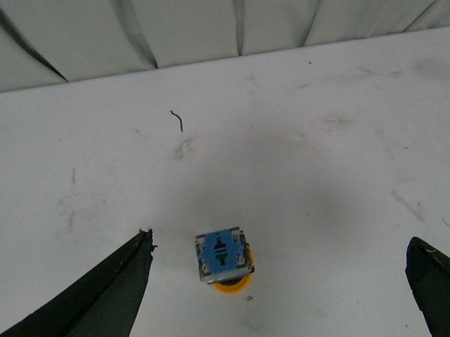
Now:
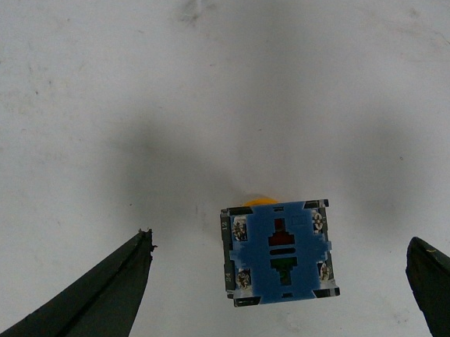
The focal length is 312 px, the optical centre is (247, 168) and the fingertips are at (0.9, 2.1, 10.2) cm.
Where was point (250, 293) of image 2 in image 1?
[208, 271]
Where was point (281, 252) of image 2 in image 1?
[220, 251]
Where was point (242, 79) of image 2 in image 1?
[211, 185]
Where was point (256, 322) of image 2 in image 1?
[231, 326]
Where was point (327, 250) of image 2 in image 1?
[241, 248]
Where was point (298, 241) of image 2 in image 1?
[227, 245]
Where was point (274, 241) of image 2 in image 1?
[216, 247]
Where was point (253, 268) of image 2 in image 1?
[208, 260]
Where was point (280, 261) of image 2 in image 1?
[220, 255]
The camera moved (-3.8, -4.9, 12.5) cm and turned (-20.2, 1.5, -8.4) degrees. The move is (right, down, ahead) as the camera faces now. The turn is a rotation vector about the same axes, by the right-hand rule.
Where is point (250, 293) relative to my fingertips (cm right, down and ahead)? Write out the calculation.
In image 1: (208, 271)
Lens distortion: small
With the camera's turn undone = (208, 271) rotated by (20.2, -1.5, 8.4) degrees = (196, 151)
Parallax in y = 151 - 293 = -142 px
Pixels from centre = 151 - 168 = -17 px
Depth = (focal length * move down - pixels from centre * move ahead) / parallax = (312 * (-4.9) - (-17) * 12.5) / (-142) = (-1528.8 - (-212.5)) / (-142) = -1316.3 / (-142) = 9.3 cm
Right of the camera = (x - centre x) * depth / focal length = (250 - 247) * 9.3 / 312 = 0.1 cm
Down from the camera = (y - centre y) * depth / focal length = (293 - 168) * 9.3 / 312 = 3.7 cm
Offset = (right, down, depth) - fingertips = (0.1, 3.7, 9.3) - (0.9, 2.1, 10.2) = (-0.8, 1.6, -0.9) cm
Between the fingers? maybe
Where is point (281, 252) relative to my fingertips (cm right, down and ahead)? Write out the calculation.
In image 1: (220, 251)
Lens distortion: small
With the camera's turn undone = (220, 251) rotated by (20.2, -1.5, 8.4) degrees = (209, 134)
Parallax in y = 134 - 252 = -118 px
Pixels from centre = 134 - 168 = -34 px
Depth = (focal length * move down - pixels from centre * move ahead) / parallax = (312 * (-4.9) - (-34) * 12.5) / (-118) = (-1528.8 - (-425)) / (-118) = -1103.8 / (-118) = 9.4 cm
Right of the camera = (x - centre x) * depth / focal length = (281 - 247) * 9.4 / 312 = 1.0 cm
Down from the camera = (y - centre y) * depth / focal length = (252 - 168) * 9.4 / 312 = 2.5 cm
Offset = (right, down, depth) - fingertips = (1.0, 2.5, 9.4) - (0.9, 2.1, 10.2) = (0.1, 0.4, -0.8) cm
Between the fingers? yes
